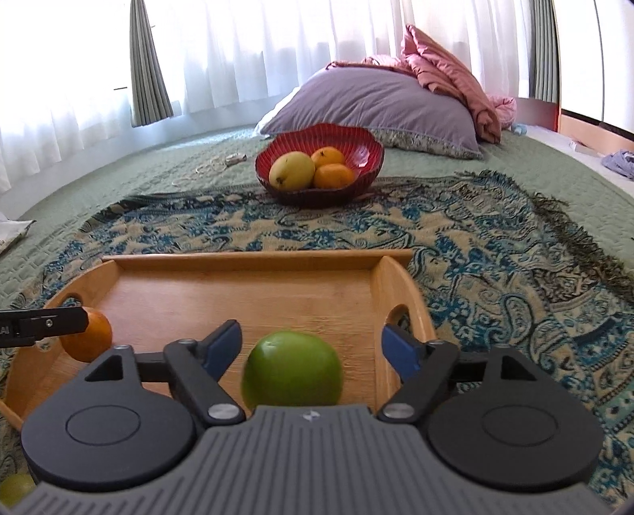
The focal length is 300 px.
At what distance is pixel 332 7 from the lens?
3.627 feet

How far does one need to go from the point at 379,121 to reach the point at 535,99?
3.845ft

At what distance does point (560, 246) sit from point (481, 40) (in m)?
1.427

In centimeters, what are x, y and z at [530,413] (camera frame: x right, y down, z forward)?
(4.7, 3.5, 4.7)

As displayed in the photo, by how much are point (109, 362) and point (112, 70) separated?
1849 mm

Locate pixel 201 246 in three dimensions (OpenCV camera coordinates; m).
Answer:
(-0.151, -0.014, 0.373)

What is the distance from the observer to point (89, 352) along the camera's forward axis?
0.604 ft

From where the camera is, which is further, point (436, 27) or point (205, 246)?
point (436, 27)

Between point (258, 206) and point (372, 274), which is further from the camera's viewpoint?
point (258, 206)

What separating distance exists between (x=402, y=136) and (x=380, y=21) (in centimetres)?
93.4

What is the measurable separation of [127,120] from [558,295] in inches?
75.90

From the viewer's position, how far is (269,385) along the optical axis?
0.401 ft

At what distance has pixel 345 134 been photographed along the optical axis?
0.537 meters

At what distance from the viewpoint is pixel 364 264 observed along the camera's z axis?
28.9 cm

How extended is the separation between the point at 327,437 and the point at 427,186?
48.1 centimetres

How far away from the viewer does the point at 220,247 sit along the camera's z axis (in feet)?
1.197

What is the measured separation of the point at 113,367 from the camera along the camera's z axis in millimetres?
72

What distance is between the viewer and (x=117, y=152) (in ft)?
4.373

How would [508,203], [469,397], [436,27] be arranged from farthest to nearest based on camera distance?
[436,27] > [508,203] > [469,397]

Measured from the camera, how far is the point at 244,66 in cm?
134.6

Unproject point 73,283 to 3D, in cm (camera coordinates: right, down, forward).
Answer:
(-28.1, 3.1, 26.1)

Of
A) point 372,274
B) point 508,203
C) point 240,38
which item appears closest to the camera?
point 372,274

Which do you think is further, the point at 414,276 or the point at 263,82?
the point at 263,82
